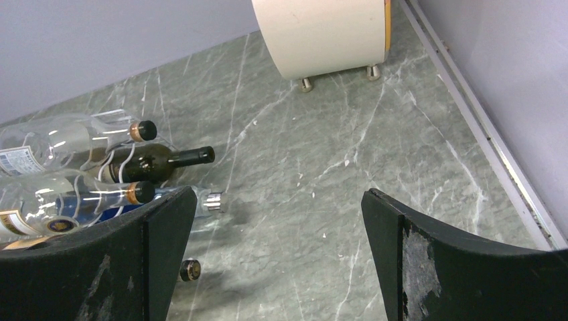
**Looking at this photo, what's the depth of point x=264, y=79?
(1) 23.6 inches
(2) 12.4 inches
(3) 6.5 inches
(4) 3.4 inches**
1

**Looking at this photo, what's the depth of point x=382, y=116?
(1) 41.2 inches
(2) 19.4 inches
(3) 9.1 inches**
2

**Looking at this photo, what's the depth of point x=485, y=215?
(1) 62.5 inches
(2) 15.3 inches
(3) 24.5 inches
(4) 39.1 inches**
2

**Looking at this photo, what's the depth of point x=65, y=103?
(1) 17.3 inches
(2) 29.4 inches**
2

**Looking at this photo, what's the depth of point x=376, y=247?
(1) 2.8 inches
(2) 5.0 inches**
2

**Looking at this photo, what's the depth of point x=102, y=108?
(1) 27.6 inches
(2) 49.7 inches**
1

